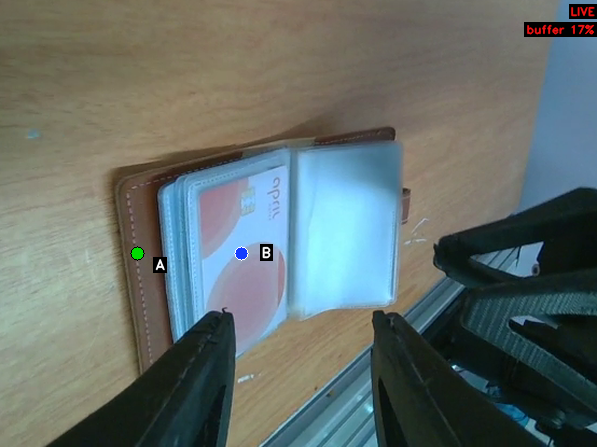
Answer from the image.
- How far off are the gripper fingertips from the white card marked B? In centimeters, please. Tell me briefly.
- The fingertips are 9.1 cm from the white card marked B.
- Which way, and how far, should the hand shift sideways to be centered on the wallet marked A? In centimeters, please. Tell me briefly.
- 6.1 cm left to line up with the wallet marked A.
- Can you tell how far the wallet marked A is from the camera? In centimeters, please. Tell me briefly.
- Approximately 15.2 cm.
